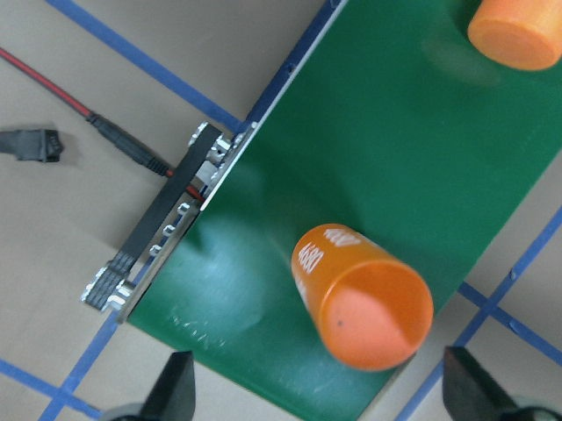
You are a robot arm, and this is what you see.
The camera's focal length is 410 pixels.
Give me the side offset to the orange cylinder near 370,304, measured from the fingertips. Tell me briefly. Roughly 23 mm to the right.
How far ahead of your fingertips is the orange cylinder near 370,304, counting only the way the gripper faces? Tell me briefly. 8 mm.
Need the vertical delta between the gripper's pointing axis and the orange cylinder near 370,304 in gripper coordinates. Tell me briefly. Looks like 19 mm up.
